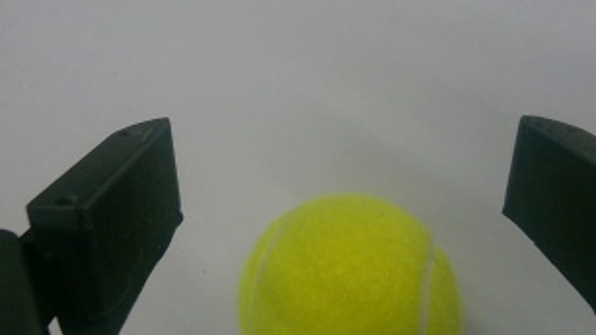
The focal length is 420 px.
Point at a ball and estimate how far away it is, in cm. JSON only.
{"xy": [349, 293], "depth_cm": 10.7}
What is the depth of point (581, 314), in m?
0.145
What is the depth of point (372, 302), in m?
0.107
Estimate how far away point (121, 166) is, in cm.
7.7
